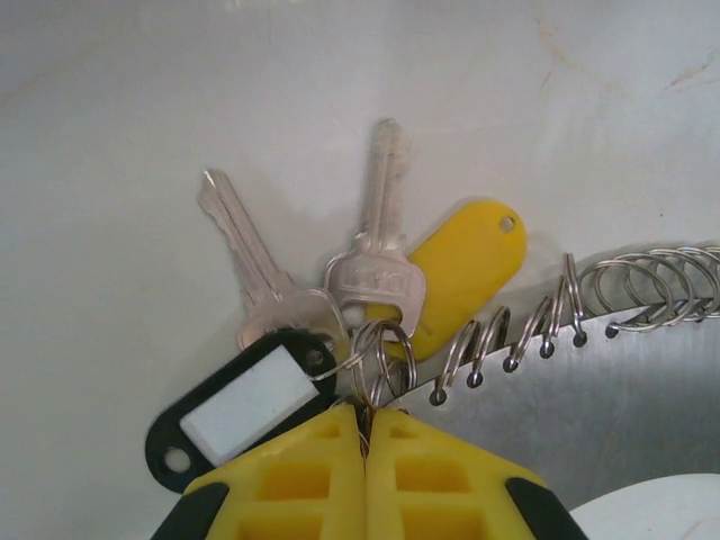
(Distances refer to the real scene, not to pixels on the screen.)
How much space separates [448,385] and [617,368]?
50 mm

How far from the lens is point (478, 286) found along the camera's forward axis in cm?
11.3

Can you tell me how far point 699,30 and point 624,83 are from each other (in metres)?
0.029

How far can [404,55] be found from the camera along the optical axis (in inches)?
4.31

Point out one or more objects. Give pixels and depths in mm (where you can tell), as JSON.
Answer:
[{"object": "black tag", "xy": [242, 406], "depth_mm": 103}, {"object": "small split ring", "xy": [383, 354]}, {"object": "yellow tag", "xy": [467, 264], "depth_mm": 113}]

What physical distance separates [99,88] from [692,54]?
0.158 meters

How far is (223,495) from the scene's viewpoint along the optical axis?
62 mm

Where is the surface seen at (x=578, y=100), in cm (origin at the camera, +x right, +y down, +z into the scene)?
(6.0, -4.6, 12.0)

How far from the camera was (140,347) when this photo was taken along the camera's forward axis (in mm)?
100

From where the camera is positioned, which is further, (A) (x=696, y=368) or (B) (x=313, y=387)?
(A) (x=696, y=368)

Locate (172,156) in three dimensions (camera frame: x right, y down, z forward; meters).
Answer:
(-0.043, -0.025, 0.100)

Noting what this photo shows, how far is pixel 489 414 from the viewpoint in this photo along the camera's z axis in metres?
0.115

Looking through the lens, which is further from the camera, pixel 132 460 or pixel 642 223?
pixel 642 223

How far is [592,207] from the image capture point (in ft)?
0.402

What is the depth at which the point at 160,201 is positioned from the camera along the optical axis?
10.0 cm

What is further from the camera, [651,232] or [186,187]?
[651,232]

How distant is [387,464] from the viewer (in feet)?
0.227

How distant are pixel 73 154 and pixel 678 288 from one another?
0.532 ft
